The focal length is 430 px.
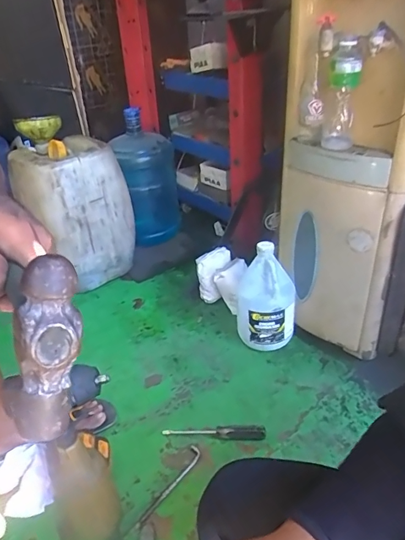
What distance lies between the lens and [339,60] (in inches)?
33.44

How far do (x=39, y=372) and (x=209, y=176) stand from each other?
1.662 m

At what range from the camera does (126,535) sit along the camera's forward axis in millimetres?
776

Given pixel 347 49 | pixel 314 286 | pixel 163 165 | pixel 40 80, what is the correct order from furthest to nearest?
pixel 40 80 > pixel 163 165 > pixel 314 286 > pixel 347 49

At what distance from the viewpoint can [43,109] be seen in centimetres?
192.1

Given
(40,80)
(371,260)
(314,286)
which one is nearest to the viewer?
(371,260)

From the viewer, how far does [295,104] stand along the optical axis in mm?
987

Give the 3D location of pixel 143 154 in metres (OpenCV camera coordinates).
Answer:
(-0.219, -0.432, 1.589)

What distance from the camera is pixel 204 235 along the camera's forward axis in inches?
76.43

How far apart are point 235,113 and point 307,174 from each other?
1.516 ft

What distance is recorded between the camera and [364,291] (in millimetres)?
995

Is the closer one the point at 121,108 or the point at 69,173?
the point at 69,173

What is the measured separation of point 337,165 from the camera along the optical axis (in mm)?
937

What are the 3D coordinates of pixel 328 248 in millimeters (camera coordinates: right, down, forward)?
(305, -53, 1029)

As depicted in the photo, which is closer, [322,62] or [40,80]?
[322,62]

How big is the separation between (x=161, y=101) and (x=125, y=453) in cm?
146.8

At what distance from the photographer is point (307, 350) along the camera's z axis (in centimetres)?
116.9

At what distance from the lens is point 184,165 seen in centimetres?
201.1

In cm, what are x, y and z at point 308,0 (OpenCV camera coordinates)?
(21.3, -54.1, 85.3)

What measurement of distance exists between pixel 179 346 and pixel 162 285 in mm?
369

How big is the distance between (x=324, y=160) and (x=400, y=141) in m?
0.167

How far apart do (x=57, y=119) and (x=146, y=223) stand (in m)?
0.512

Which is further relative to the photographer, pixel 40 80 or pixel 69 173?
pixel 40 80
